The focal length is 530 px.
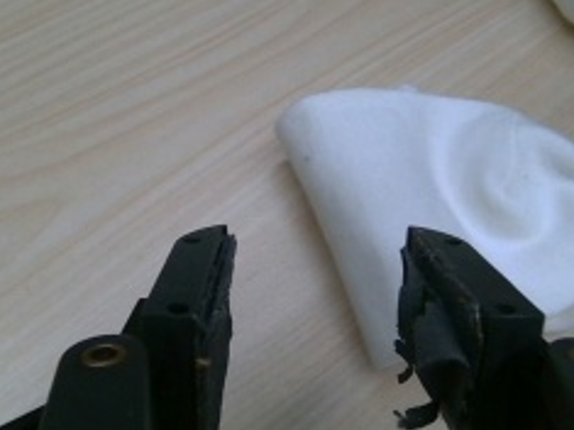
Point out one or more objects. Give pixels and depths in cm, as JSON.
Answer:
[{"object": "folded white sock", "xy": [475, 204], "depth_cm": 15.5}]

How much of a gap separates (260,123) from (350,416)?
10.4 centimetres

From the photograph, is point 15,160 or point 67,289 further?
point 15,160

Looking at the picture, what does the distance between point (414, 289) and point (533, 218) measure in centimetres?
7.7

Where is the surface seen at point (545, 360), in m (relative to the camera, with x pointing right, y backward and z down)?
(0.035, -0.070, 0.019)

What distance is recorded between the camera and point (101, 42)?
0.684 ft

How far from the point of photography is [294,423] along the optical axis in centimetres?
13.1

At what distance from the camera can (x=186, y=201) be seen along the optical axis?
168 millimetres

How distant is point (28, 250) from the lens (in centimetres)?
15.5

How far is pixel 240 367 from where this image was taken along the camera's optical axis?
139 mm

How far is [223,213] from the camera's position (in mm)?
166

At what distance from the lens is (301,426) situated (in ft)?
0.431

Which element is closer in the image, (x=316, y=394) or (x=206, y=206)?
(x=316, y=394)

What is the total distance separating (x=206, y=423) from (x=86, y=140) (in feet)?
0.430

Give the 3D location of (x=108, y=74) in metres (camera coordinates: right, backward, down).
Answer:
(-0.066, -0.198, -0.052)

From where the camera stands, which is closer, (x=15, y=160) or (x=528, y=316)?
(x=528, y=316)

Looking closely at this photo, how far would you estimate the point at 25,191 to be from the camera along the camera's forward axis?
16.7 cm
